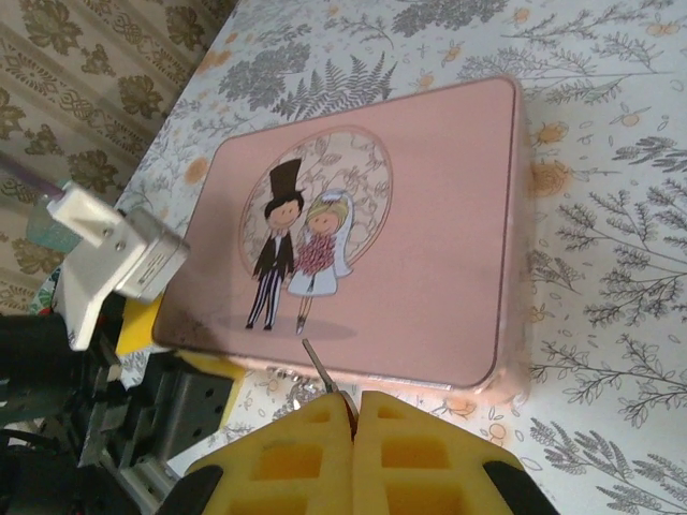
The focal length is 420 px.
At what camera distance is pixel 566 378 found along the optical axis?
0.772ft

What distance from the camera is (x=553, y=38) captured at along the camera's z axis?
0.333 metres

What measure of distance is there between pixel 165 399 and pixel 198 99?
1.610ft

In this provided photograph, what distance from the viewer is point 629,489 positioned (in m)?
0.203

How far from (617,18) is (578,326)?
0.240m

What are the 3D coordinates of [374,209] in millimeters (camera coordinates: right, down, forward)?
(16, -27, 239)

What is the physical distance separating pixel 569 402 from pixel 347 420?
0.202 meters

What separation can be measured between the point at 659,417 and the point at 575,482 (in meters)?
0.053

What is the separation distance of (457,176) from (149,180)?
484mm

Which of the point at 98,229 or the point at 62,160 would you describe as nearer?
the point at 98,229

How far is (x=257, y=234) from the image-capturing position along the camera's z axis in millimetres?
282

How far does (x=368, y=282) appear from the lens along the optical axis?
0.221m

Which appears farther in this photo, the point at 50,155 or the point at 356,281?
the point at 50,155

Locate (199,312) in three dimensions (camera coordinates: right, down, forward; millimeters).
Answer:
(-100, 37, 282)

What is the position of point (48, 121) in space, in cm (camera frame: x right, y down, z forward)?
(-41.6, -18.9, 57.8)

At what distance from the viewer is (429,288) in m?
0.202

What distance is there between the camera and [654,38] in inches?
11.44

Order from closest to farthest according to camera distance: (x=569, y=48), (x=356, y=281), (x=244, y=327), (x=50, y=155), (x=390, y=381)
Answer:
(x=390, y=381) < (x=356, y=281) < (x=244, y=327) < (x=569, y=48) < (x=50, y=155)

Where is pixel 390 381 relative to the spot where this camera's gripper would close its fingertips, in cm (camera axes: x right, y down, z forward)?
(1.9, 2.2, 10.1)

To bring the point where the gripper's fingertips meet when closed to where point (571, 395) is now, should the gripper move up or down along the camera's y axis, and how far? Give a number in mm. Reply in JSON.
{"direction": "down", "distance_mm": 41}

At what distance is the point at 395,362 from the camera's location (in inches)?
7.70

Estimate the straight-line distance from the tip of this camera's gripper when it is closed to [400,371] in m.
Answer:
0.103

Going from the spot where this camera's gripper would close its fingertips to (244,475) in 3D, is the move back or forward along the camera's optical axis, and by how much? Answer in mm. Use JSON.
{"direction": "back", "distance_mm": 32}

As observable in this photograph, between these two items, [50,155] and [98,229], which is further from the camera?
[50,155]

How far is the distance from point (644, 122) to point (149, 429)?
1.170 feet

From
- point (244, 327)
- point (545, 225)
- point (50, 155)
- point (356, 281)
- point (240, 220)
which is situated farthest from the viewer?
point (50, 155)

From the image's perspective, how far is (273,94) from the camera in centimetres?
50.2
